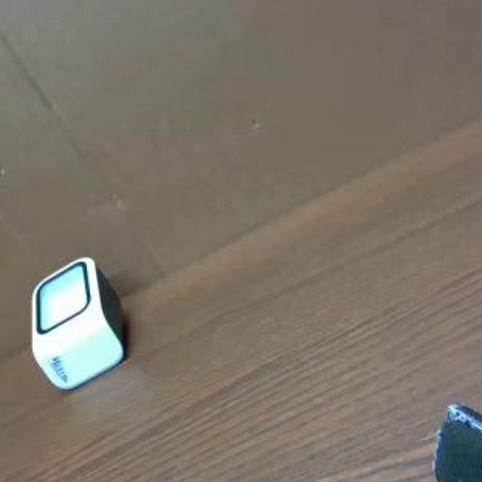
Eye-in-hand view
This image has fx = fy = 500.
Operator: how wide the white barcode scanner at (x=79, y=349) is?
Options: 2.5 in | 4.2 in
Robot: 4.2 in
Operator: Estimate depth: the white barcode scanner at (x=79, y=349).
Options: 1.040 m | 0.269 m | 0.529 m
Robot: 0.529 m
